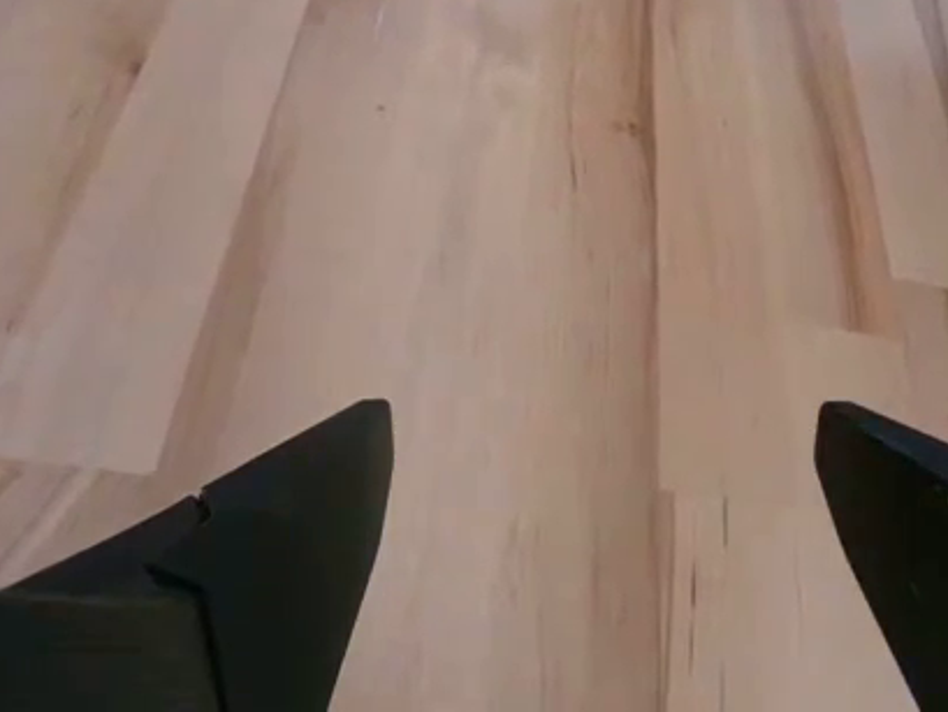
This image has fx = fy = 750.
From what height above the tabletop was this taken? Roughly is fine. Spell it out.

two hundred eleven millimetres

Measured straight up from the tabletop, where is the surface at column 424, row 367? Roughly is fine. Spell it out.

zero millimetres

